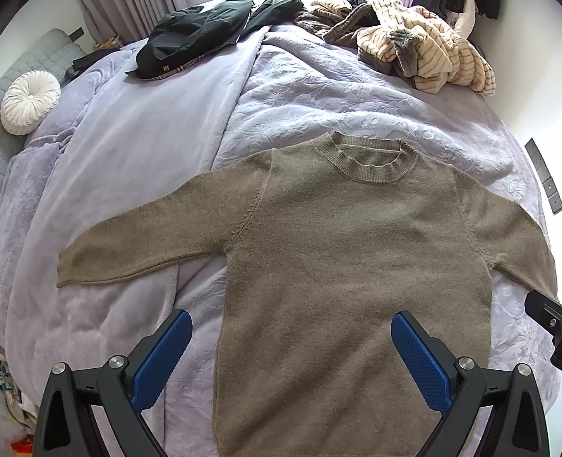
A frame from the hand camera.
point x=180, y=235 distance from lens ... 34.7 cm
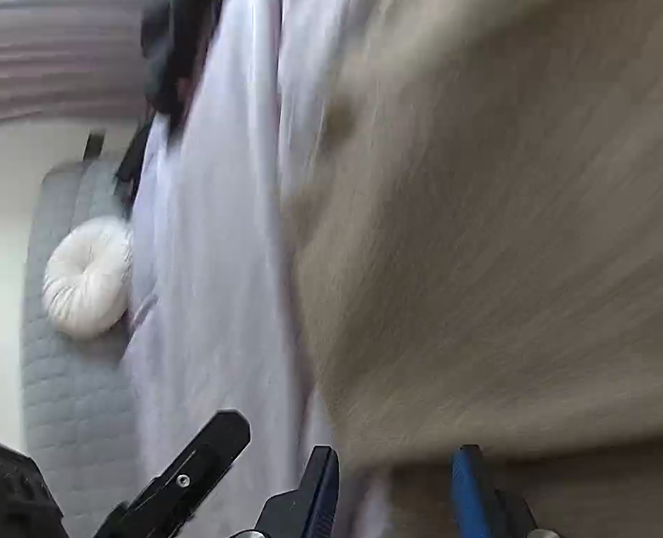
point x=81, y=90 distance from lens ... 168.9 cm
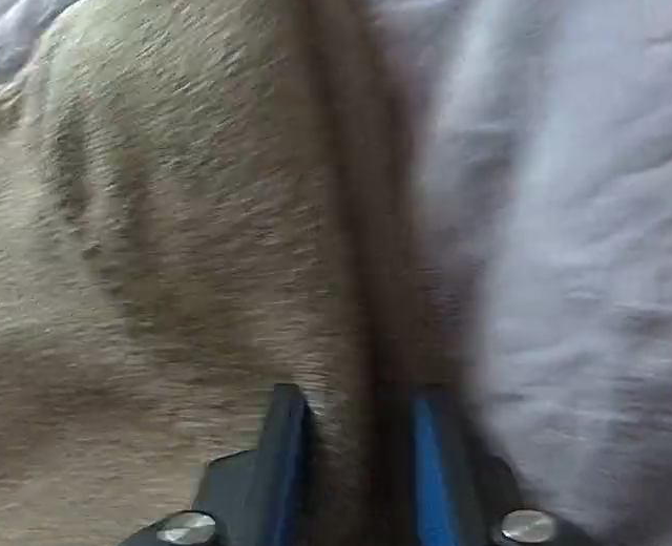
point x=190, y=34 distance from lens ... 14.4 cm
